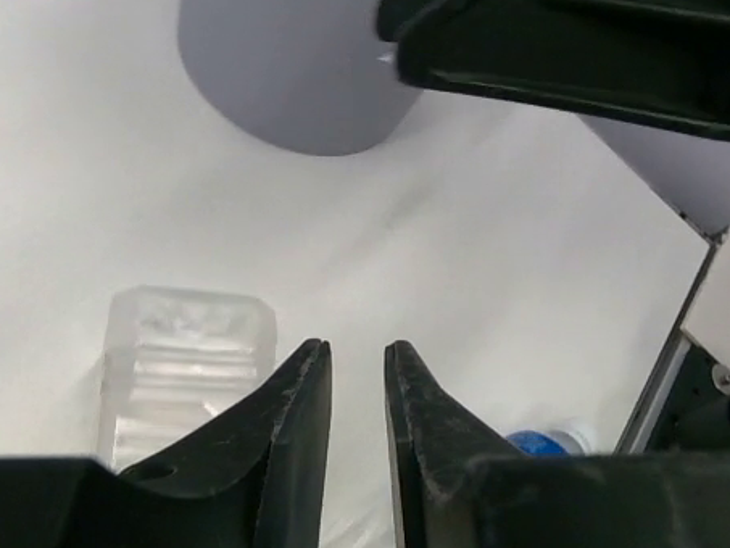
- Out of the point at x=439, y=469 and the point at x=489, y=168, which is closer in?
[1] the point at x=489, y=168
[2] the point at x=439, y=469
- [2] the point at x=439, y=469
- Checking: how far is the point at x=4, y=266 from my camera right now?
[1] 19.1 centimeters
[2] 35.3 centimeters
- [2] 35.3 centimeters
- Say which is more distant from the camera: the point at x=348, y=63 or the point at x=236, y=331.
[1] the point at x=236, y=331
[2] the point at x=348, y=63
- [2] the point at x=348, y=63
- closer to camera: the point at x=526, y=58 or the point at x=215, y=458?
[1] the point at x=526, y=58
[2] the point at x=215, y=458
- [2] the point at x=215, y=458
